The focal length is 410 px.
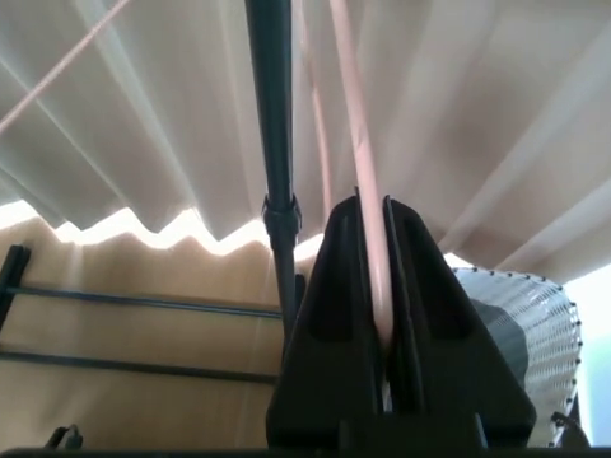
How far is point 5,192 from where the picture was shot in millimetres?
968

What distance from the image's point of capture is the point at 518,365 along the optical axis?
2.557ft

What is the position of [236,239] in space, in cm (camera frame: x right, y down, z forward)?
(-17.5, 2.8, 109.1)

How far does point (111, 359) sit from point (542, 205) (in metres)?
1.015

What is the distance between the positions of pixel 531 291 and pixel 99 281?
967mm

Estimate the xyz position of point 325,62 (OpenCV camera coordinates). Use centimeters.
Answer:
(2.7, -21.7, 54.2)

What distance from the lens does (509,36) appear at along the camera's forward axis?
19.90 inches

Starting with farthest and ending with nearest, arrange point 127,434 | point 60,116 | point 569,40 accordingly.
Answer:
point 127,434, point 60,116, point 569,40

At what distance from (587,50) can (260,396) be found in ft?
2.986

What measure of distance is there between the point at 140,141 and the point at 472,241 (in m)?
0.790

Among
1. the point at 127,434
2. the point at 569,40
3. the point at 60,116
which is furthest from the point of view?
the point at 127,434

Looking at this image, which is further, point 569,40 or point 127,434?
point 127,434

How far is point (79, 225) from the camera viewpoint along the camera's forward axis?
1.059 metres

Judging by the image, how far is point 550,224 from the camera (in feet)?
2.730

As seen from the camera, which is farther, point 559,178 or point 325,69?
point 559,178

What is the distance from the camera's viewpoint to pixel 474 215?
36.88 inches

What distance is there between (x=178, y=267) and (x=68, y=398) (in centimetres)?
36.8

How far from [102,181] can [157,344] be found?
393 mm

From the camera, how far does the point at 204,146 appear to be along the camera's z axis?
733 millimetres

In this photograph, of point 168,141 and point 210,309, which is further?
point 210,309

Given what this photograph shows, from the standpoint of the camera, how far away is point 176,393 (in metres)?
0.974

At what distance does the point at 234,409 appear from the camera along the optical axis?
38.00 inches

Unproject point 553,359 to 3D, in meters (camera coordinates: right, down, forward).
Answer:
(0.433, 0.229, 0.685)
